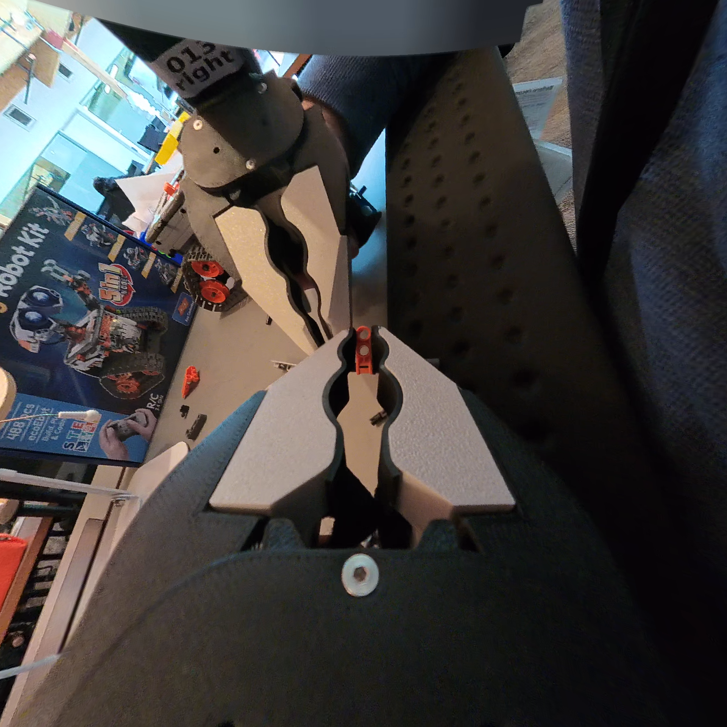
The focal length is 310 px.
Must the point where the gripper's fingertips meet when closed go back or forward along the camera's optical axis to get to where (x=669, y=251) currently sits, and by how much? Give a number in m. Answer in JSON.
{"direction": "back", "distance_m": 0.062}

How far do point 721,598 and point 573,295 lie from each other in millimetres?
102

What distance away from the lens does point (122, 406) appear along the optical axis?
418 mm

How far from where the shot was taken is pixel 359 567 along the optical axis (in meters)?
0.05

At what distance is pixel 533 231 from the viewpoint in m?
0.15

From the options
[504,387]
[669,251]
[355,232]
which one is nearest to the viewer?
[669,251]

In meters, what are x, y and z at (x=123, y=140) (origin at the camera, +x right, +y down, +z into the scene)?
(-3.925, -3.653, 4.991)

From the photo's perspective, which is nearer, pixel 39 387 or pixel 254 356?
pixel 254 356

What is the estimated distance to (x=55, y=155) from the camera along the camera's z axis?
15.777 ft

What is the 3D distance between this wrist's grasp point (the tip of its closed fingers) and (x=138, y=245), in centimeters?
49.7

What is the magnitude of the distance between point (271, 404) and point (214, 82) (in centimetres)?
18.1

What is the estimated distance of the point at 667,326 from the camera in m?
0.09

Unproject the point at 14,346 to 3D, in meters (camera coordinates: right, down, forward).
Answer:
(-0.399, -0.019, 0.349)

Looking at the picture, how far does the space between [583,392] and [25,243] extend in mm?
574

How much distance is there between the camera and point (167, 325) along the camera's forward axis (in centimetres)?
48.1

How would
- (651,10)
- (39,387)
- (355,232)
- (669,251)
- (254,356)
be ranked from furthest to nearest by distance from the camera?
1. (39,387)
2. (254,356)
3. (355,232)
4. (669,251)
5. (651,10)

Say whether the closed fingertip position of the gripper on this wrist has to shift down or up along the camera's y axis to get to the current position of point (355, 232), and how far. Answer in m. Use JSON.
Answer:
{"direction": "up", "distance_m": 0.065}

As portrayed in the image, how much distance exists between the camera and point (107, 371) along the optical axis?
0.41 m

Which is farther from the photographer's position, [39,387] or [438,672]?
[39,387]

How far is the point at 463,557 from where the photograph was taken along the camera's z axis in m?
0.05

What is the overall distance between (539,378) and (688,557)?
0.06 meters

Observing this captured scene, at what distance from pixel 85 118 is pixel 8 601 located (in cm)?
698.1

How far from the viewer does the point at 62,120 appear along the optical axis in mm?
4866

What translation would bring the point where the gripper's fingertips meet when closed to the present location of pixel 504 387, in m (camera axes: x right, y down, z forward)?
(0.059, 0.025, -0.023)

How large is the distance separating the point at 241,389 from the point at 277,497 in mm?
276

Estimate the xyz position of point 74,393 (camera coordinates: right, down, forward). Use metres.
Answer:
(-0.362, 0.038, 0.382)
